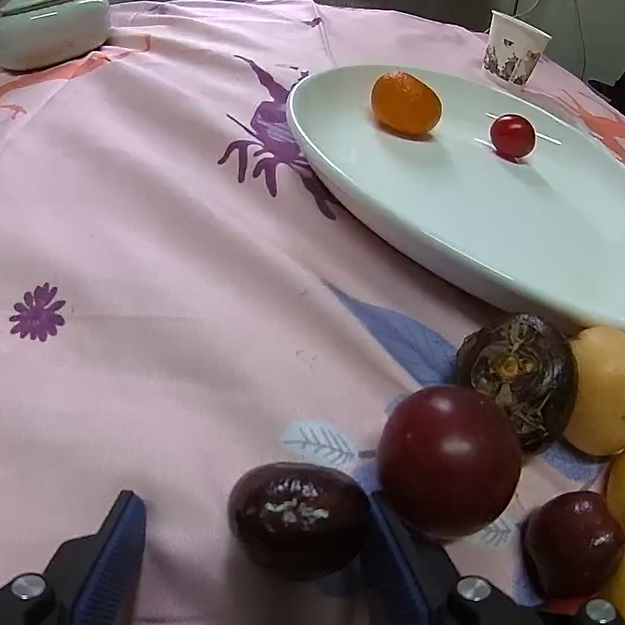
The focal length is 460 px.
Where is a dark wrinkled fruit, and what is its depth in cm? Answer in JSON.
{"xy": [298, 514], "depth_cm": 9.8}
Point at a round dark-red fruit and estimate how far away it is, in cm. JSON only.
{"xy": [449, 458], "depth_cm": 9.8}
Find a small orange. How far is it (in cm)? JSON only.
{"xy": [404, 104], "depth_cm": 22.2}
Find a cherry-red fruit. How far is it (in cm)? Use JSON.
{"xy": [514, 133], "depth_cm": 22.7}
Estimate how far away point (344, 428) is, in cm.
13.8
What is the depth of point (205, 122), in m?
0.241
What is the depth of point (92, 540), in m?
0.093
